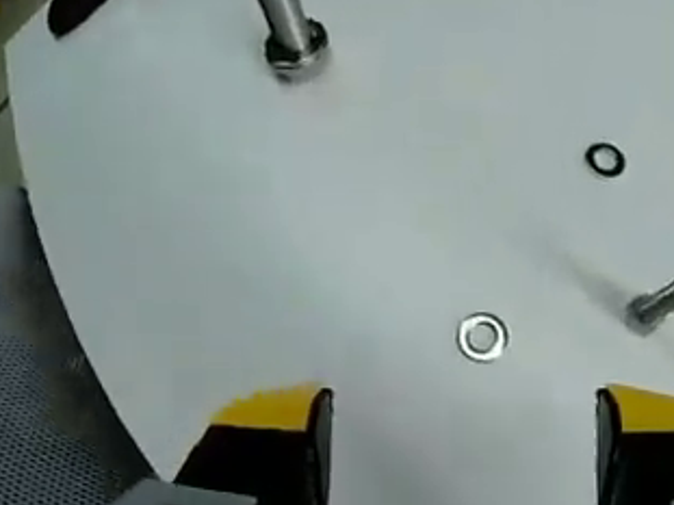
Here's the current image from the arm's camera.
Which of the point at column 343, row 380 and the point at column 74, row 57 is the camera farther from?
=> The point at column 74, row 57
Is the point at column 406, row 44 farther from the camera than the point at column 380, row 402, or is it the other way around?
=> The point at column 406, row 44
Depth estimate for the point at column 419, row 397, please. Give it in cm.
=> Roughly 16.9 cm
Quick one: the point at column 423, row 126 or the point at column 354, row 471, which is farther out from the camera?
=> The point at column 423, row 126
